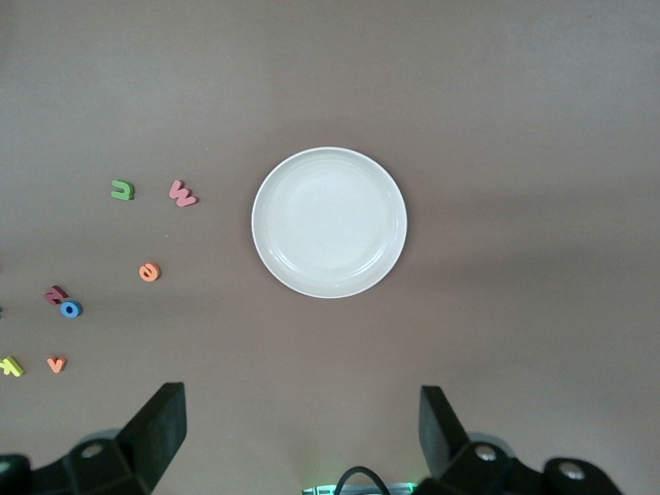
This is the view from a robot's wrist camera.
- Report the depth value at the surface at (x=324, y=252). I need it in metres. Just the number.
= 0.543
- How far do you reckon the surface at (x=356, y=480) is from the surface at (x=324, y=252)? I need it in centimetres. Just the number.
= 40.6
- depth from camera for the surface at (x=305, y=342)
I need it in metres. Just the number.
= 0.590
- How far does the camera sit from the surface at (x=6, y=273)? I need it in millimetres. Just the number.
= 569
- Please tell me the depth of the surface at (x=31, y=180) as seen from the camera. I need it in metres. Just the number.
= 0.529
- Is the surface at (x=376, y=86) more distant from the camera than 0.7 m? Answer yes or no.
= no
